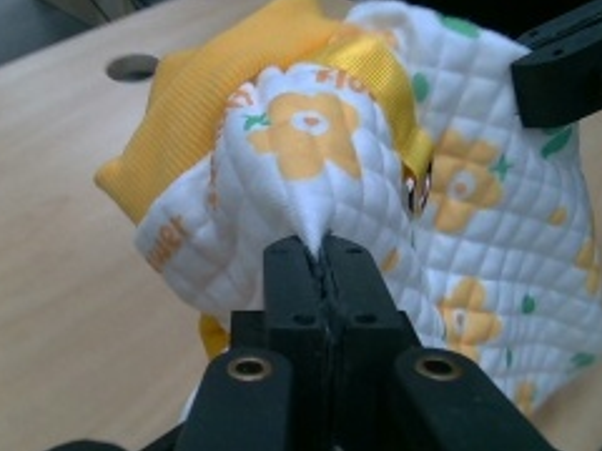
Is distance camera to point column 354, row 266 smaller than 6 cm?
no
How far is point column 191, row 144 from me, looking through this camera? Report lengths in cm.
15
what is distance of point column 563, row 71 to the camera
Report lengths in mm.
161
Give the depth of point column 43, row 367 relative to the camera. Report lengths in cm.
27
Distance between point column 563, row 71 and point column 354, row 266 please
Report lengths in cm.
11
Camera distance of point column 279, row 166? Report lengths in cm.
11
